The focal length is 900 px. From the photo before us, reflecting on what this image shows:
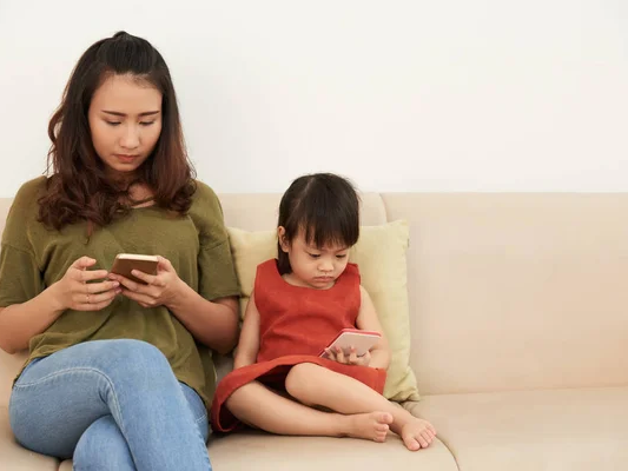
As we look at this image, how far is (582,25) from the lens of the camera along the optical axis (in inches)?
109

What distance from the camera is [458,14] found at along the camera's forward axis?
2.69 metres

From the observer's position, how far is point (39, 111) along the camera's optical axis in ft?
8.19

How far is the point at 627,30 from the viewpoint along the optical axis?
2.80 meters

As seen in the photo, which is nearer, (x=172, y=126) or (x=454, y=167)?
(x=172, y=126)

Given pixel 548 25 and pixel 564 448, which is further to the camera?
pixel 548 25

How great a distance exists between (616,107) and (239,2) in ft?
3.96

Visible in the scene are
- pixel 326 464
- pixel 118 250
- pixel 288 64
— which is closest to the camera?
pixel 326 464

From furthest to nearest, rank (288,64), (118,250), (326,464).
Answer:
(288,64) → (118,250) → (326,464)

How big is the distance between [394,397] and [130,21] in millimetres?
1259

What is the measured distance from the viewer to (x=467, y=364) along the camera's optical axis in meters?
2.28

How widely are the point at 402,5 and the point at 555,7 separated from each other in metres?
0.48

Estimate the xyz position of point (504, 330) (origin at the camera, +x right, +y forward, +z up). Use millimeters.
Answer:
(490, 2308, -243)

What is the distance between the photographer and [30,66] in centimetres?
248

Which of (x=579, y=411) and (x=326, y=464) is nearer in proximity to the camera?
(x=326, y=464)

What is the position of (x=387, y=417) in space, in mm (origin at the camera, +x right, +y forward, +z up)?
(147, 1807, -366)

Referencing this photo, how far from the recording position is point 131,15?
8.22 feet

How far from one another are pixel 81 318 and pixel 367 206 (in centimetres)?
81

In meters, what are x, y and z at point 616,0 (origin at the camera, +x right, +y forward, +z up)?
(0.94, 2.79, 0.73)

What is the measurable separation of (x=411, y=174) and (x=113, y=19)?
969 millimetres

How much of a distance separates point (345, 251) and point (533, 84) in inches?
40.3

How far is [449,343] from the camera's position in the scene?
229 centimetres

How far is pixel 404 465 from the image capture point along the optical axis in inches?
67.8
